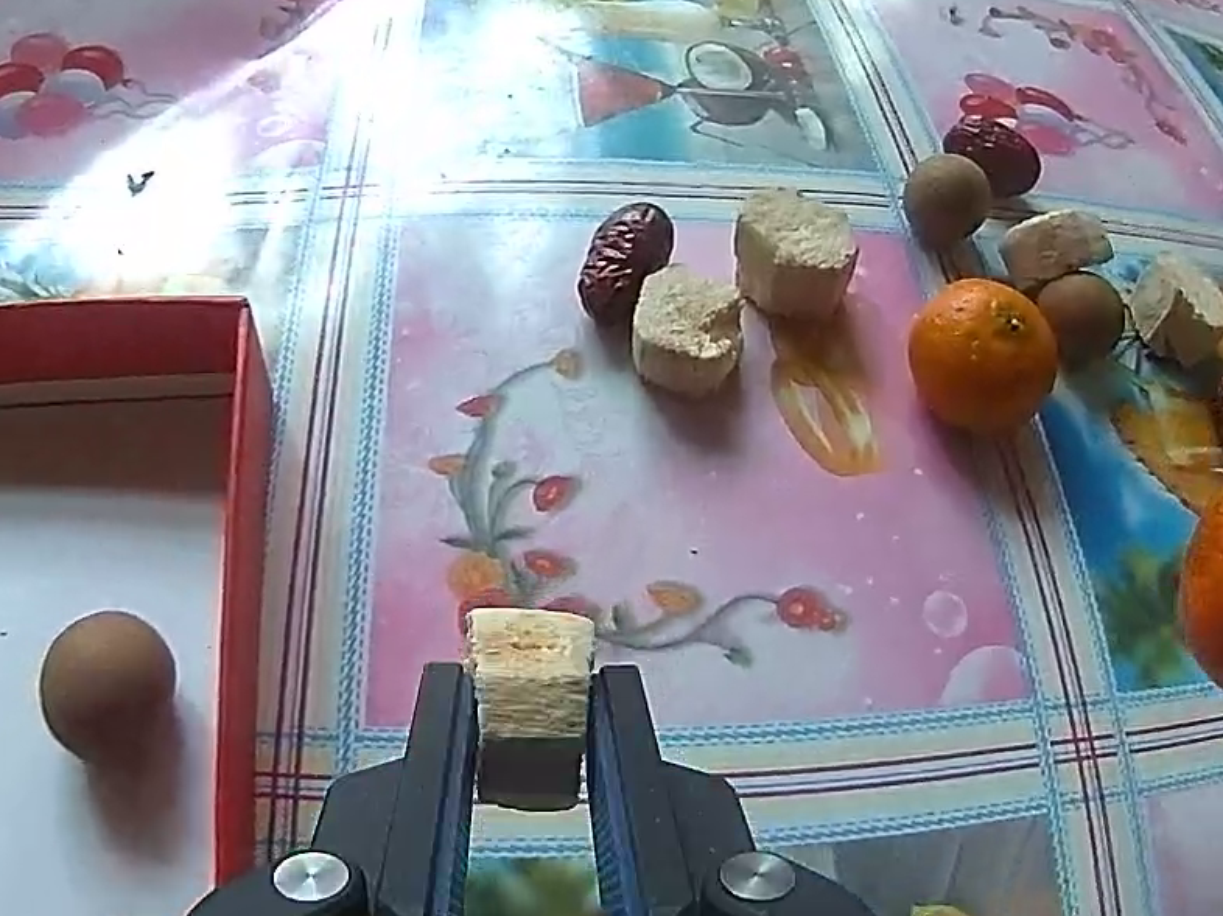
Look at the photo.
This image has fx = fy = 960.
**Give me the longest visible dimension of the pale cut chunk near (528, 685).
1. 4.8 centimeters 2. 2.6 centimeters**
2. 2.6 centimeters

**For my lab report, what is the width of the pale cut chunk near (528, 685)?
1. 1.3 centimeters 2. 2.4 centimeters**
1. 1.3 centimeters

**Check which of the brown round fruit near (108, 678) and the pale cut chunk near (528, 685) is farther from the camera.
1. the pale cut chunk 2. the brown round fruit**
2. the brown round fruit

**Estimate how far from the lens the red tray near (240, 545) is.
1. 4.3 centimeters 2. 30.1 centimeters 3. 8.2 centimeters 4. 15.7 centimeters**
4. 15.7 centimeters

